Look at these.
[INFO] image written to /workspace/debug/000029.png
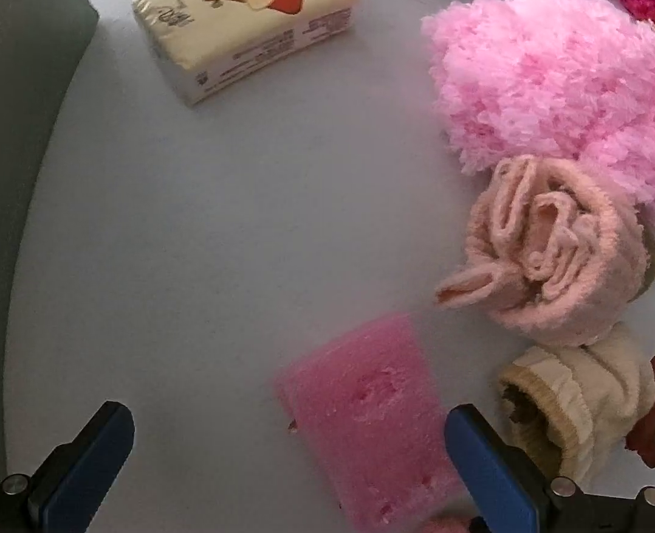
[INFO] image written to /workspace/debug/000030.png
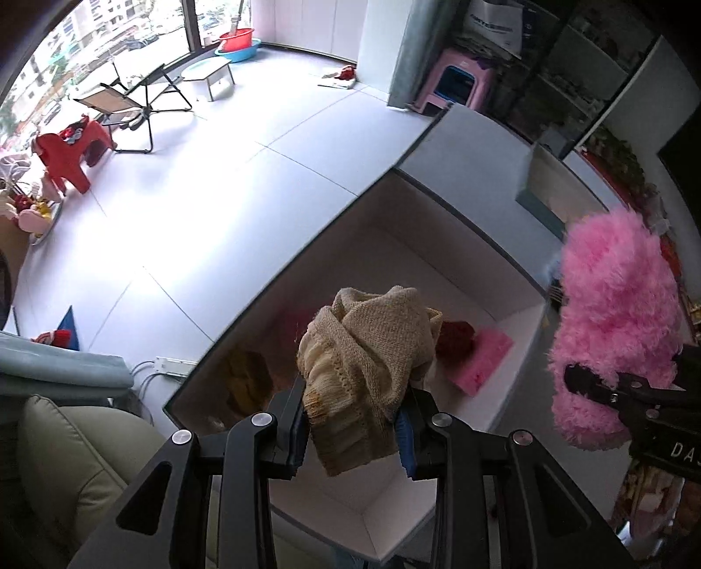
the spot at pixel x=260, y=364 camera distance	18.7 centimeters
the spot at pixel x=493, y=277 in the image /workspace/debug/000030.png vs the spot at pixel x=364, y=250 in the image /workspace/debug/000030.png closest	the spot at pixel x=493, y=277 in the image /workspace/debug/000030.png
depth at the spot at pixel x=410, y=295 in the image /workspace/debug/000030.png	9.2 centimeters
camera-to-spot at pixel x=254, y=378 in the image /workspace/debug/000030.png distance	17.9 centimeters
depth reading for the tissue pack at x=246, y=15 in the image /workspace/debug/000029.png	10.7 centimeters
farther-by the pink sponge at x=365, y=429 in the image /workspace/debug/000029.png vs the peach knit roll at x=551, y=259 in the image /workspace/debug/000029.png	2.8 centimeters
